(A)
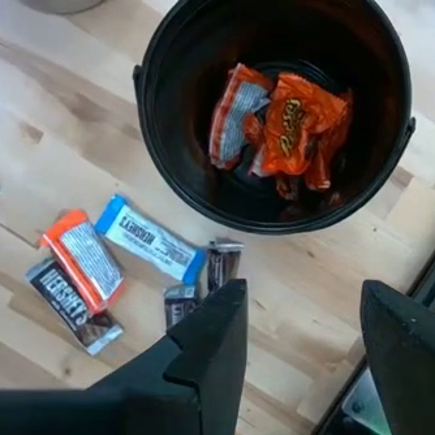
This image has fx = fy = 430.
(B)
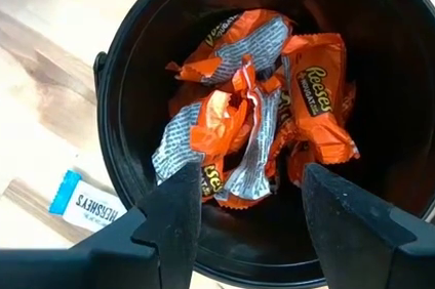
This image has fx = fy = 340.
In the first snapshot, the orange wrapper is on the left.
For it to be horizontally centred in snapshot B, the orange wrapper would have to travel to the left.
